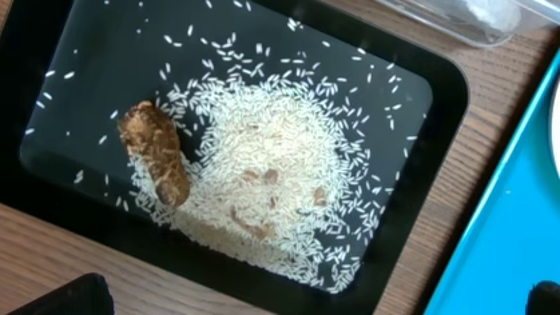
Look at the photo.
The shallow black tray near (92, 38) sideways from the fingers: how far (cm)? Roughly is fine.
15 centimeters to the left
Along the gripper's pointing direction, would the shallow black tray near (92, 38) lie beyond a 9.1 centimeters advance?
Yes
